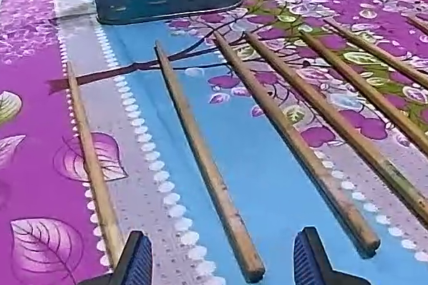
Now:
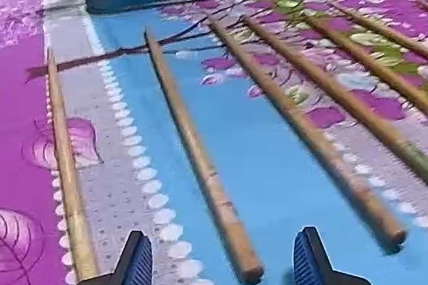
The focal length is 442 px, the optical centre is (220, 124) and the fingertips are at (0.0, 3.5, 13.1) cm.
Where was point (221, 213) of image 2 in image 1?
[230, 222]
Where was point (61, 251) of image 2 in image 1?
[98, 254]
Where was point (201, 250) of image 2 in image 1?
[214, 252]
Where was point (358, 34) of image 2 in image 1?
[350, 53]
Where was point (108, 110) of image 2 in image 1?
[128, 126]
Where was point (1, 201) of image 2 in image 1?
[40, 210]
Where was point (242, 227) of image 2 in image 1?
[248, 235]
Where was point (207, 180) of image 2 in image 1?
[218, 194]
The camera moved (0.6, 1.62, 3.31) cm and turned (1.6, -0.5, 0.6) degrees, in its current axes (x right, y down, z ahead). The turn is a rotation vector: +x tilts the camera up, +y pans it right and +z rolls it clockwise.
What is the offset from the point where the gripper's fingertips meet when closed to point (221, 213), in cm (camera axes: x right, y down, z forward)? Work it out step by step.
Same point in image 1: (230, 222)
Lens distortion: small
Corrected for the turn = (230, 222) rotated by (-1.6, 0.5, -0.6) degrees = (235, 235)
Parallax in y = 235 - 213 = 22 px
Pixels from centre = 235 - 124 = 111 px
Depth = (focal length * move down - pixels from centre * move ahead) / parallax = (442 * 1.62 - 111 * 3.31) / 22 = (716.04 - 367.41) / 22 = 348.63 / 22 = 15.8 cm
Right of the camera = (x - centre x) * depth / focal length = (221 - 220) * 15.8 / 442 = 0.0 cm
Down from the camera = (y - centre y) * depth / focal length = (213 - 124) * 15.8 / 442 = 3.2 cm
From the fingertips = (right, down, depth) - fingertips = (0.0, 3.2, 15.8) - (0.0, 3.5, 13.1) = (0.0, -0.3, 2.7) cm
Would the fingertips close on that exact spot? no
